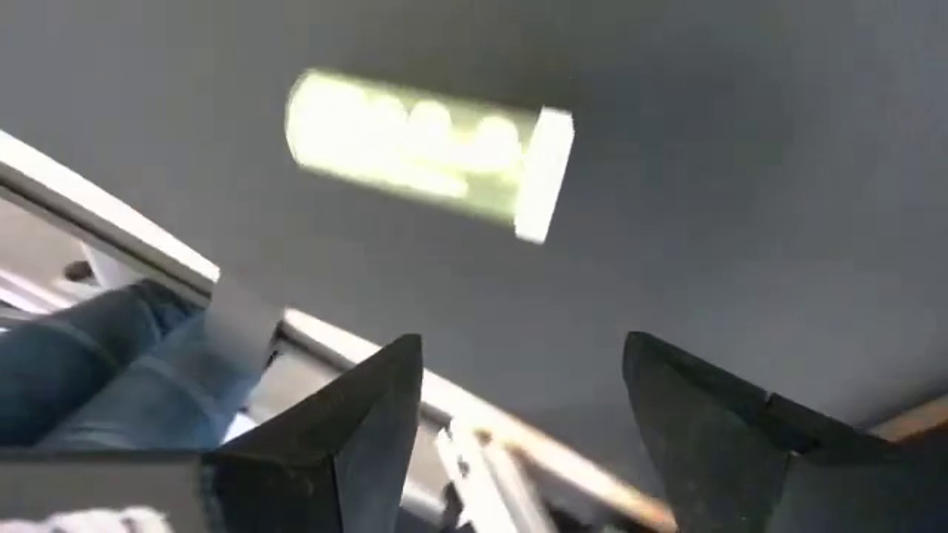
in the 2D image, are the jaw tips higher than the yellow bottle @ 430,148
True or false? False
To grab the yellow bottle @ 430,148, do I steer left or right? Left
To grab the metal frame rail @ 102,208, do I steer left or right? Left
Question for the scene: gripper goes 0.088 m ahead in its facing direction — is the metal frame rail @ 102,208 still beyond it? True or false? False
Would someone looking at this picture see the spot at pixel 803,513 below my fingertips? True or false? True
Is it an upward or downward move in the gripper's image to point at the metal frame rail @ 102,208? Up
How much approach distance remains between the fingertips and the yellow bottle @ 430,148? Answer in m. 0.022 m
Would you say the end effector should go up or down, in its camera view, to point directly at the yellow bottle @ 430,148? Up
